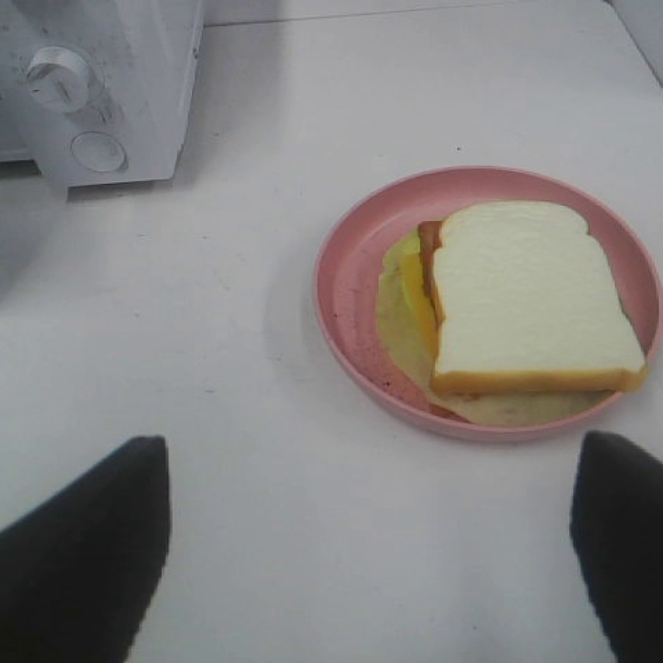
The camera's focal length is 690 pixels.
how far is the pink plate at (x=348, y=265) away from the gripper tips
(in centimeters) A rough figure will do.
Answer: The gap is 35cm.
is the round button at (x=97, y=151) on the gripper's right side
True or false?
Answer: False.
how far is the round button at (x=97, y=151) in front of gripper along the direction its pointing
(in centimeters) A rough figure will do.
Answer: Looks like 40cm.
